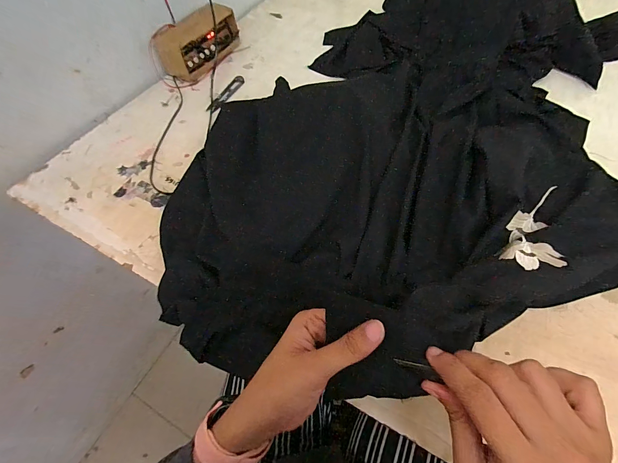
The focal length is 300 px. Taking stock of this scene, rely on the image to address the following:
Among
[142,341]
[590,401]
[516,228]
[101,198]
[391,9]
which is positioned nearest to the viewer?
[590,401]

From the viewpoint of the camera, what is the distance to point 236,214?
1.322 ft

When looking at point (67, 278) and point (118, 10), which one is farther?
point (67, 278)

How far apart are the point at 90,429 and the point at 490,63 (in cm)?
141.2

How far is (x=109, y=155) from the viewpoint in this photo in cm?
53.8

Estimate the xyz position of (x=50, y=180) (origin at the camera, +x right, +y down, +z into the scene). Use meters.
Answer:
(-0.435, -0.089, 0.526)

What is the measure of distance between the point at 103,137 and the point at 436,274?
0.617 m

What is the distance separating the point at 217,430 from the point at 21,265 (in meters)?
0.632

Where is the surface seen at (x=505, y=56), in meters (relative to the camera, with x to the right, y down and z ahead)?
(0.373, -0.332, 0.528)

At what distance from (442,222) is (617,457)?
287 mm

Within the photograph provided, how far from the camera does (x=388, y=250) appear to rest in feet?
1.219

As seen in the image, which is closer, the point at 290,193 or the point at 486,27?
the point at 290,193

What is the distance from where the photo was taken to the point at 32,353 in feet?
2.259

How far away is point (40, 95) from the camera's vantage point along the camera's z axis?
20.38 inches

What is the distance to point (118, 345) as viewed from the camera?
0.925m

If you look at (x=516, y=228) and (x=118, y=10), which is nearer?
(x=516, y=228)

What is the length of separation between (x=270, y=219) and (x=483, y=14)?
1.934 feet

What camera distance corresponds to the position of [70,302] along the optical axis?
71.1 centimetres

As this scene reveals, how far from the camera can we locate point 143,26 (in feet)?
1.906

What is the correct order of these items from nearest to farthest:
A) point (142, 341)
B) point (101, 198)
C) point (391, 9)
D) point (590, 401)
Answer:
point (590, 401)
point (101, 198)
point (391, 9)
point (142, 341)

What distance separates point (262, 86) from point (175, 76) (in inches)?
7.32

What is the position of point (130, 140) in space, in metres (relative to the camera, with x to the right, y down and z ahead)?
(-0.326, -0.169, 0.562)

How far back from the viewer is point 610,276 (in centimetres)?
36.0
